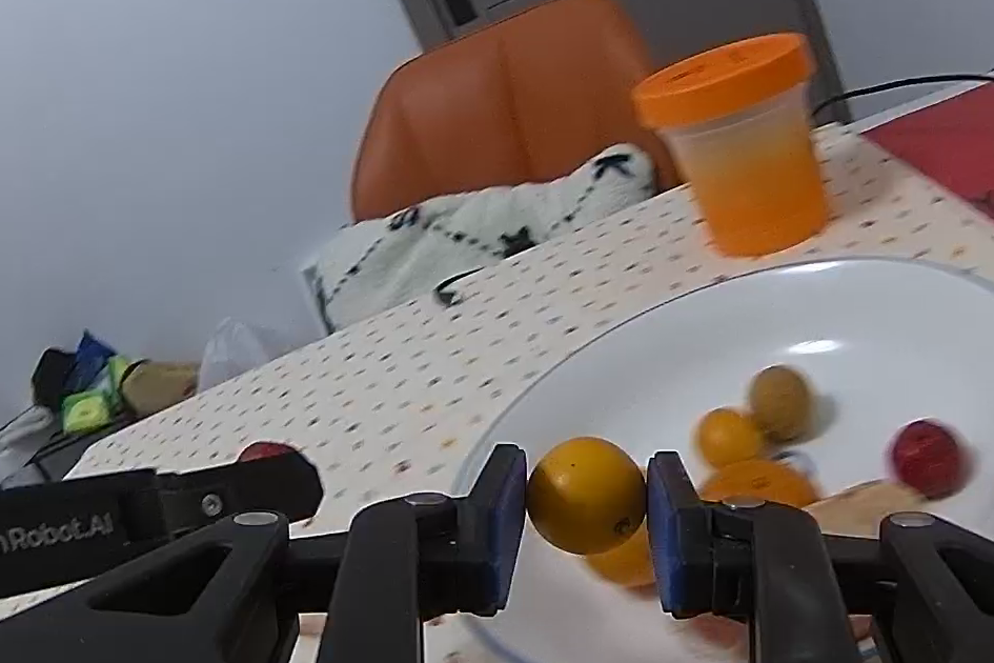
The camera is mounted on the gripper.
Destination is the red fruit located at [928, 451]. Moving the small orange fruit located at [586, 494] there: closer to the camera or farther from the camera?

farther

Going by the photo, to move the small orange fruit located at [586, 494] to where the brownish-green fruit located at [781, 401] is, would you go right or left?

right

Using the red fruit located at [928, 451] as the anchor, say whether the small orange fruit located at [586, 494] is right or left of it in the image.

left

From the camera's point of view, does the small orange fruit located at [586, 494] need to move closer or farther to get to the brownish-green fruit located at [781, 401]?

farther

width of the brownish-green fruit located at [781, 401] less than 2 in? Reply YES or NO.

YES

